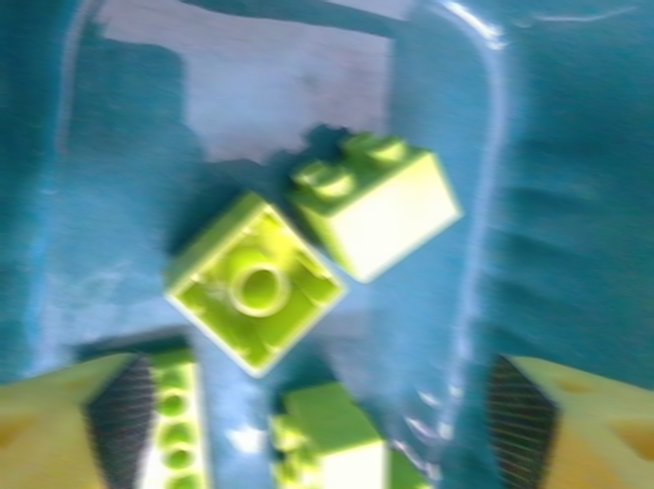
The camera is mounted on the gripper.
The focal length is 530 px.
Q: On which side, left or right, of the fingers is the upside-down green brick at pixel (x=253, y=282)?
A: Pretty sure it's left.
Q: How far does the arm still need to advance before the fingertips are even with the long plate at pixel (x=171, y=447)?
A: 2.4 cm forward.
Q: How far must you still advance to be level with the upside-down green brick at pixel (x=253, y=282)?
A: 4.4 cm ahead.
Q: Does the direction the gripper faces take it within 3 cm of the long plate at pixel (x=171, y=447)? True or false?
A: false
